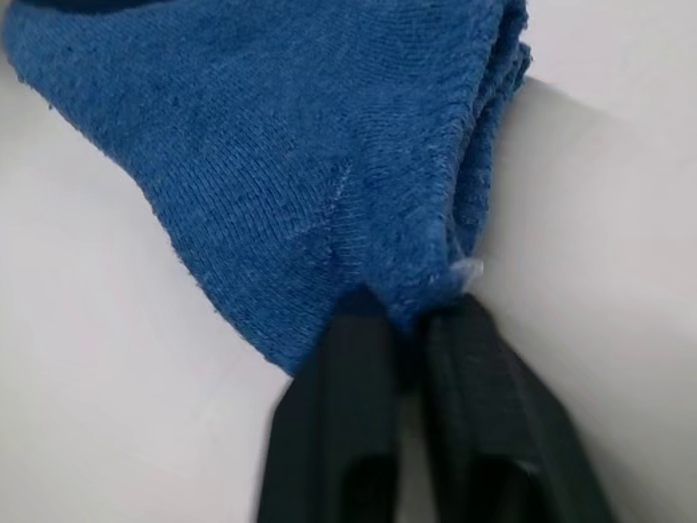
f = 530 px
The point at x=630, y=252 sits 10.0 cm from the camera.
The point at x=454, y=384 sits 6.6 cm from the camera.
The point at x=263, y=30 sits 13.4 cm from the camera.
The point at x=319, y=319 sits 9.6 cm from the camera.
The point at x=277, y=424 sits 6.6 cm from the camera.
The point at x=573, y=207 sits 10.5 cm from the camera.
